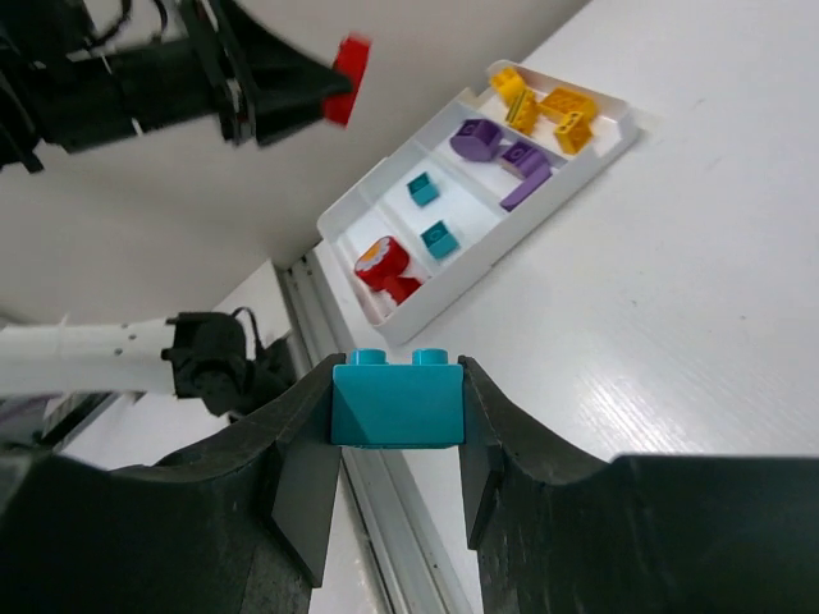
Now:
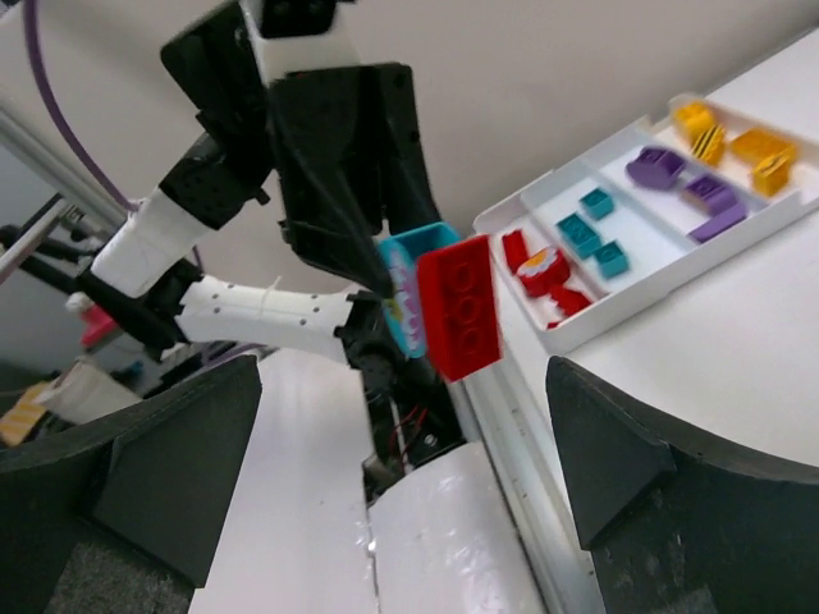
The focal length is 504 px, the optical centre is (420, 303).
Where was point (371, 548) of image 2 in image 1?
hidden
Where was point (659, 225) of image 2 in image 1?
[484, 197]
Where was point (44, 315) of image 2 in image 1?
out of view
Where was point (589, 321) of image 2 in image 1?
[417, 308]
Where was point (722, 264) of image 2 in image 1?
[538, 227]
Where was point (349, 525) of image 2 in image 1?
hidden
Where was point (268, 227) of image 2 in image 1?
[107, 263]
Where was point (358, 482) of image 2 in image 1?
hidden
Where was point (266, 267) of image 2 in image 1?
[119, 306]
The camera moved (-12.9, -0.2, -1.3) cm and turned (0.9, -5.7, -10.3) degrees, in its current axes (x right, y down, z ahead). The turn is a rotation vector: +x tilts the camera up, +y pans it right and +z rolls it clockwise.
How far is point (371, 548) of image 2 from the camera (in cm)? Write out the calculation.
In image 1: hidden, so can't triangulate
Depth ≈ 51.3 cm
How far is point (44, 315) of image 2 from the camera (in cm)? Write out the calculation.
In image 1: out of view, so can't triangulate
Depth ≈ 228.6 cm
